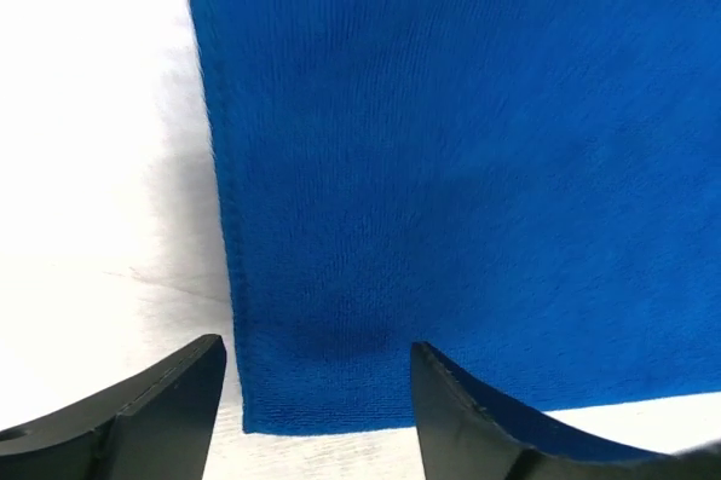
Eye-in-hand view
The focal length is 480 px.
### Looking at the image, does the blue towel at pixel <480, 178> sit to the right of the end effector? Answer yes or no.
Yes

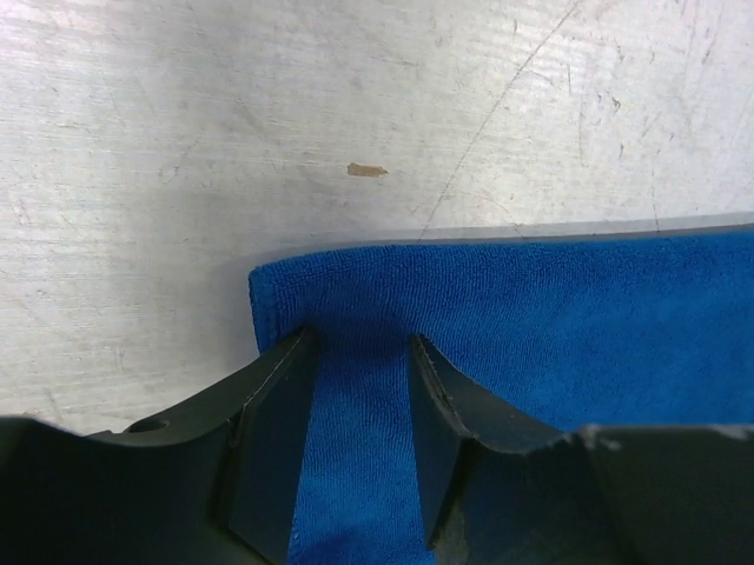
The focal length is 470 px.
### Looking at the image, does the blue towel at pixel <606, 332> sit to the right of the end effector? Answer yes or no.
Yes

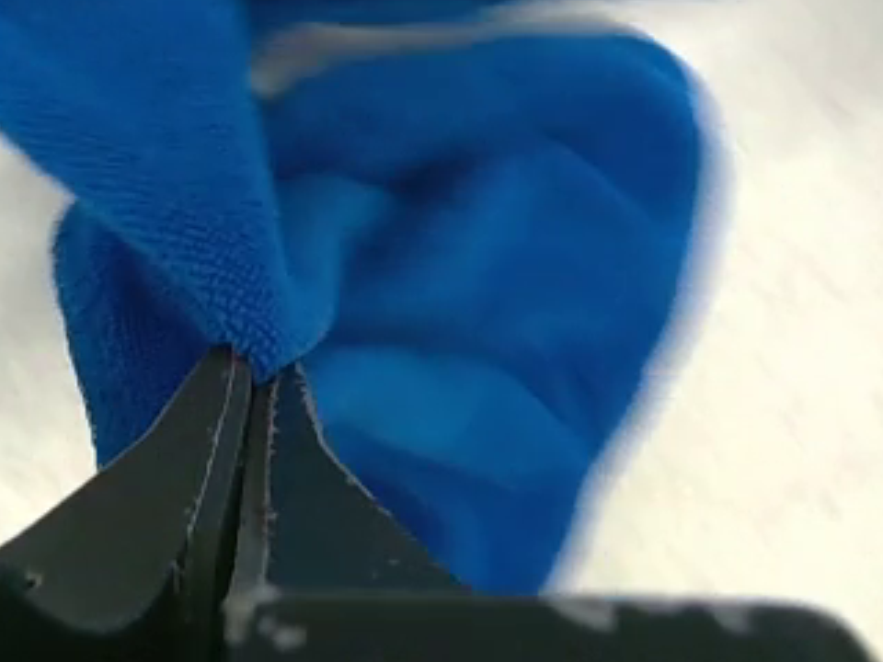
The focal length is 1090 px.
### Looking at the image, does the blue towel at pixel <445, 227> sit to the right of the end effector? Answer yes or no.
Yes

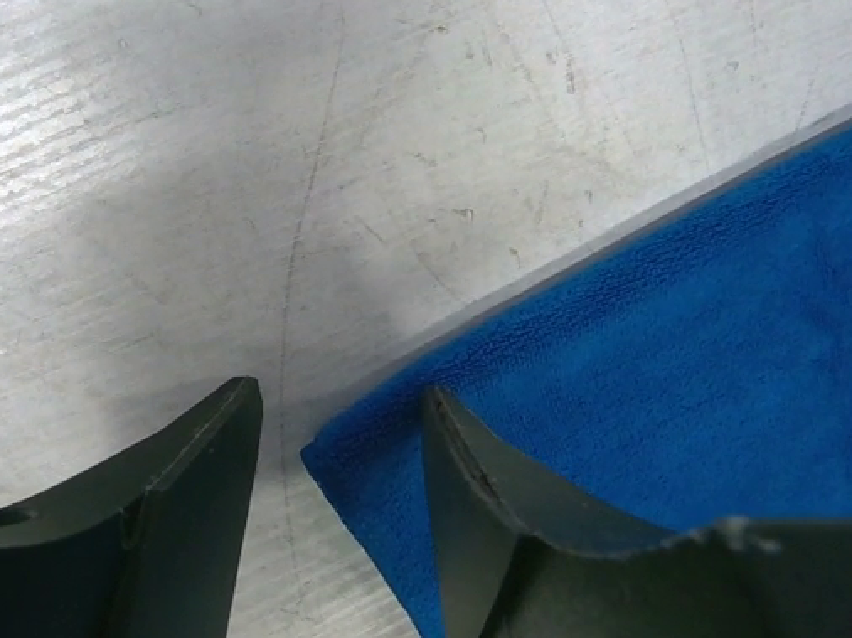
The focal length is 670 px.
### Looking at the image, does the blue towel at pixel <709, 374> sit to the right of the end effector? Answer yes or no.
Yes

